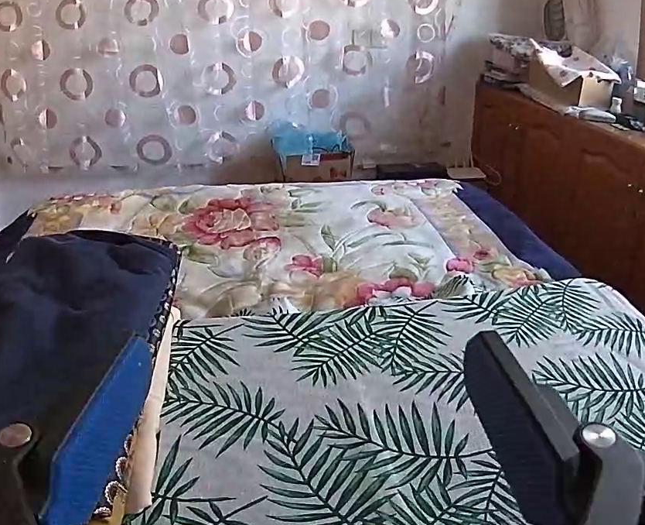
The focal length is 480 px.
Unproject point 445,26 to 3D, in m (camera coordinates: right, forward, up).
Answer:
(0.577, 1.959, 1.072)

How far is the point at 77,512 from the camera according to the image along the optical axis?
7.1 cm

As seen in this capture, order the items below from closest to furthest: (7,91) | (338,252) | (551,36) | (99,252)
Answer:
(99,252), (338,252), (7,91), (551,36)

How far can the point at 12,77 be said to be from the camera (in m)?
1.690

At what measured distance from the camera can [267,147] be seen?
6.855ft

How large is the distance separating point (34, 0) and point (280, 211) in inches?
58.76

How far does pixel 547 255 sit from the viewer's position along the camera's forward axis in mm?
1107

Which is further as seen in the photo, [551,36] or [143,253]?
[551,36]

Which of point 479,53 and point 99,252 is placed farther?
point 479,53

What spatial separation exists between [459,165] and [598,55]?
35.57 inches

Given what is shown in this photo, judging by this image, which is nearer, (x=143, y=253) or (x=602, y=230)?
(x=143, y=253)

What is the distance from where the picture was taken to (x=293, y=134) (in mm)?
2017

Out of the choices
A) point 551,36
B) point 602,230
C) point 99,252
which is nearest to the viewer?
point 99,252

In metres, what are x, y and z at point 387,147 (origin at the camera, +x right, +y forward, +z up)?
(0.311, 2.195, 0.538)

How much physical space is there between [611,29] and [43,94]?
8.406 feet

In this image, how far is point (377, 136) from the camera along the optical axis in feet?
7.086

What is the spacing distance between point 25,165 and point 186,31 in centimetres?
99.0

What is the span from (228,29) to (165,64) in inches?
12.08

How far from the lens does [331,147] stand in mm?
1999

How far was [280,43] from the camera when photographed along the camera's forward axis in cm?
188.2

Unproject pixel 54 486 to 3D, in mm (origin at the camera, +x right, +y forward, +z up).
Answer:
(-45, 66, -40)

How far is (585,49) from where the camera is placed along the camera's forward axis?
179.5 cm

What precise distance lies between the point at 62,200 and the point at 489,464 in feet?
4.510
